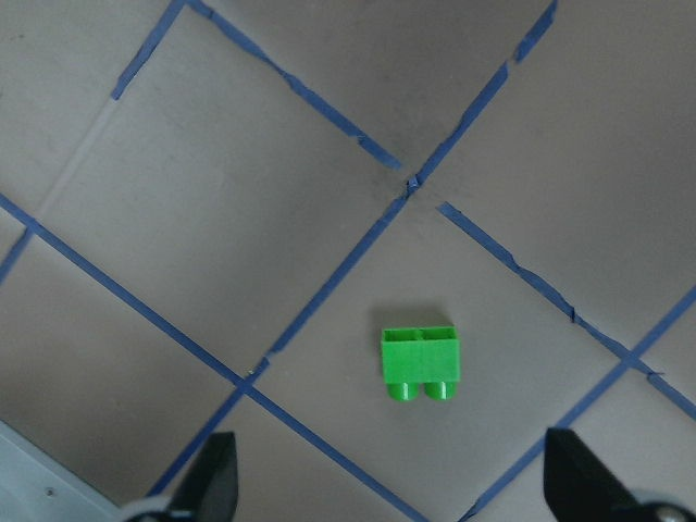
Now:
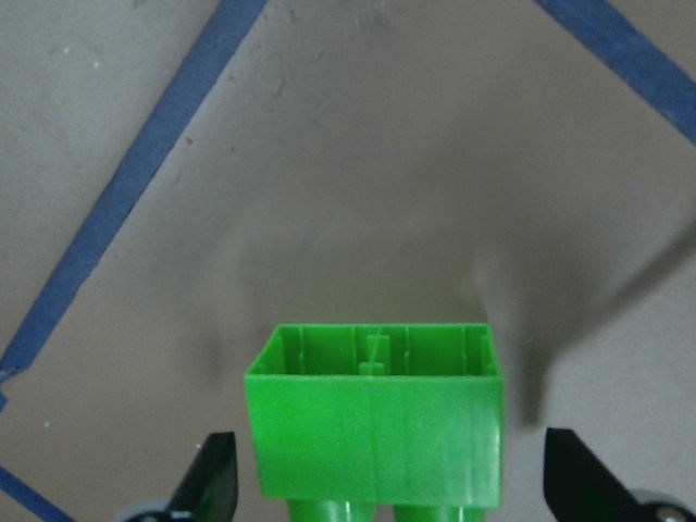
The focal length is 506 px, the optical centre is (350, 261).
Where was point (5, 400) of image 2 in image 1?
[269, 364]
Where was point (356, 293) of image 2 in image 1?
[409, 317]
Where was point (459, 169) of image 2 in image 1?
[443, 277]
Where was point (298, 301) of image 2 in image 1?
[389, 321]
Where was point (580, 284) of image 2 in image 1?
[482, 313]
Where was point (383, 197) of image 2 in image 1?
[419, 286]
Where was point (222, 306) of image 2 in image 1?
[361, 323]
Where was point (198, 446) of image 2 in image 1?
[348, 378]
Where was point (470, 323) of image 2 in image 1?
[448, 327]
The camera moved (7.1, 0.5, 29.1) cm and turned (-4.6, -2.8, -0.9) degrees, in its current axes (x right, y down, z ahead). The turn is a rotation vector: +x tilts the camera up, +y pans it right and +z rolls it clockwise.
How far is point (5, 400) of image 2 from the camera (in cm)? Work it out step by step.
In image 1: (269, 364)
Lens distortion: small
Without the rotation = (269, 364) rotated by (4.6, 2.8, 0.9) degrees = (294, 321)
Disparity in x = 294 - 5 = 289 px
Pixels from centre = 294 - 350 = -56 px
Depth = (focal length · move right - pixels from centre · move ahead) / disparity = (506 · 7.1 - (-56) · 29.1) / 289 = (3592.6 - (-1629.6)) / 289 = 5222.2 / 289 = 18.1 cm
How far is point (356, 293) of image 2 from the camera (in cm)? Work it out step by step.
In image 1: (409, 317)
Lens distortion: small
Without the rotation = (409, 317) rotated by (4.6, 2.8, 0.9) degrees = (433, 278)
Disparity in x = 433 - 356 = 77 px
Pixels from centre = 433 - 350 = 83 px
Depth = (focal length · move right - pixels from centre · move ahead) / disparity = (506 · 7.1 - 83 · 29.1) / 77 = (3592.6 - 2415.3) / 77 = 1177.3 / 77 = 15.3 cm
